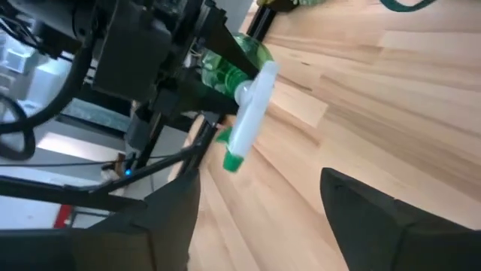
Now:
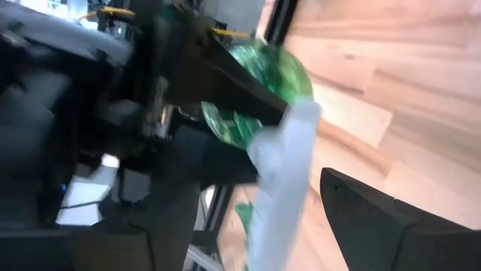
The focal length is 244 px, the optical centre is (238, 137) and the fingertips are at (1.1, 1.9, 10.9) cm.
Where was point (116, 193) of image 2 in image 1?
[152, 104]
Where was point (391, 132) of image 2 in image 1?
[326, 117]
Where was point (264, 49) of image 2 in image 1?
[248, 39]
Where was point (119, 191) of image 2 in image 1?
[153, 103]
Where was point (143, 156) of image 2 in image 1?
[174, 84]
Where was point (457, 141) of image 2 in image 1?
[364, 124]
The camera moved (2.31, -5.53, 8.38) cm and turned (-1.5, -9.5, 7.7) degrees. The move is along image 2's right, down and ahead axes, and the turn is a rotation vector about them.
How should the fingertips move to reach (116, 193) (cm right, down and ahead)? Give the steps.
Match in image 1: (152, 104)
Lens distortion: small
Corrected for the turn = (152, 104) rotated by (1.5, 9.5, -7.7) degrees = (191, 108)
Disparity in y = 108 - 193 = -85 px
Pixels from centre = 108 - 137 = -29 px
Depth = (focal length * move down - pixels from centre * move ahead) / disparity = (244 * (-5.53) - (-29) * 8.38) / (-85) = (-1349.32 - (-243.02)) / (-85) = -1106.3 / (-85) = 13.0 cm
Right of the camera = (x - centre x) * depth / focal length = (116 - 238) * 13.0 / 244 = -6.5 cm
Down from the camera = (y - centre y) * depth / focal length = (193 - 137) * 13.0 / 244 = 3.0 cm
From the fingertips = (right, down, depth) - fingertips = (-6.5, 3.0, 13.0) - (1.1, 1.9, 10.9) = (-7.6, 1.1, 2.1) cm
If I closed now, would that point be between the fingertips? no
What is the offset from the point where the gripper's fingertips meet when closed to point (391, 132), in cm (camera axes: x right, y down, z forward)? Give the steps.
Match in image 1: (326, 117)
Lens distortion: small
Corrected for the turn = (326, 117) rotated by (1.5, 9.5, -7.7) degrees = (371, 93)
Disparity in y = 93 - 132 = -39 px
Pixels from centre = 93 - 137 = -44 px
Depth = (focal length * move down - pixels from centre * move ahead) / disparity = (244 * (-5.53) - (-44) * 8.38) / (-39) = (-1349.32 - (-368.72)) / (-39) = -980.6 / (-39) = 25.1 cm
Right of the camera ≈ 16.0 cm
Down from the camera ≈ -0.5 cm
From the fingertips = (right, down, depth) - fingertips = (16.0, -0.5, 25.1) - (1.1, 1.9, 10.9) = (14.9, -2.4, 14.2) cm
If I closed now, would that point be between the fingertips? no
